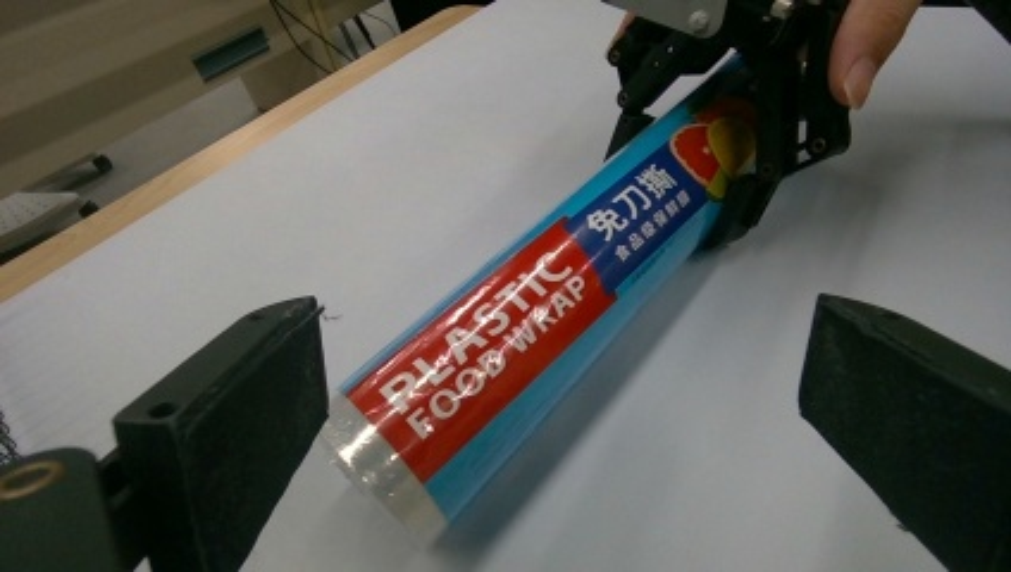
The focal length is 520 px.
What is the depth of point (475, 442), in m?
0.161
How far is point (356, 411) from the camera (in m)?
0.154
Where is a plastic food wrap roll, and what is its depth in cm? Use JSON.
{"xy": [444, 403], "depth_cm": 15.9}
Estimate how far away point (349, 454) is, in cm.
14.8
